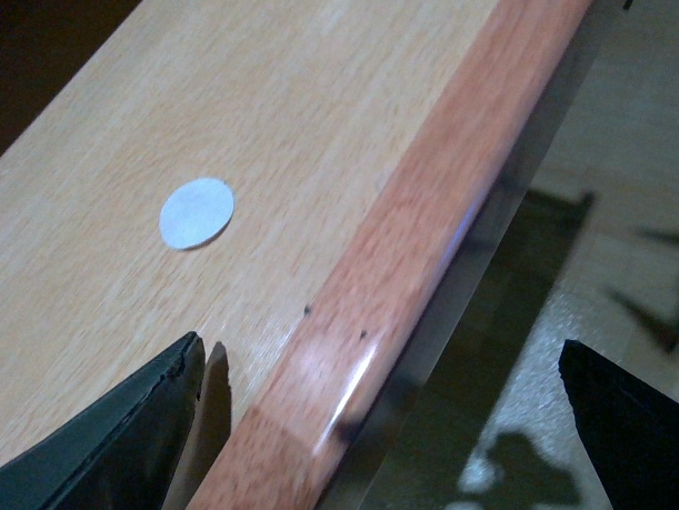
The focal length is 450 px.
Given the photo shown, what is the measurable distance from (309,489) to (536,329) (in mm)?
749

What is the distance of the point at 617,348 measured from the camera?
2.265ft

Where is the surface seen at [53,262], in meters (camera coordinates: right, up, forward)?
(-0.090, -0.002, 0.140)

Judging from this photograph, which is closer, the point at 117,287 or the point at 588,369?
the point at 588,369

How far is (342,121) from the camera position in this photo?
128mm

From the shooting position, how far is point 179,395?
0.287 feet

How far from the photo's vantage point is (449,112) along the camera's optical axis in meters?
0.10

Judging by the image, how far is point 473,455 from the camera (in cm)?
67.6

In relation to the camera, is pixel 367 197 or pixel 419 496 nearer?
pixel 367 197

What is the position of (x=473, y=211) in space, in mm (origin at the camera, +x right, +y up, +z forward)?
(26, 8, 87)

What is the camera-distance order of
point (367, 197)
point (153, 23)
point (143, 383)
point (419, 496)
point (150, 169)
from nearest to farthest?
point (143, 383) → point (367, 197) → point (150, 169) → point (153, 23) → point (419, 496)

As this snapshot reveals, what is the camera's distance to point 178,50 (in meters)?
0.17

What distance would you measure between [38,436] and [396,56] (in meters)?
0.14

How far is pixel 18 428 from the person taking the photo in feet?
0.38

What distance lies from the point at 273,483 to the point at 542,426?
0.71 meters

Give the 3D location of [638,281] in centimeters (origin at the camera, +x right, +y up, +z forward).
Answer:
(49.9, -4.5, 72.9)

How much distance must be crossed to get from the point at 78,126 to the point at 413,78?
0.13m

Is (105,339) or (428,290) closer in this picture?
(428,290)

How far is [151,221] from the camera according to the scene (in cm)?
13.4

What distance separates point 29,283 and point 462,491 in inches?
27.04

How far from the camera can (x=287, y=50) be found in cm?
14.9

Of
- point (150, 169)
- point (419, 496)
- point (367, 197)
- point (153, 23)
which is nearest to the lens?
point (367, 197)

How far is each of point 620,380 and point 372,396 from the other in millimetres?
49
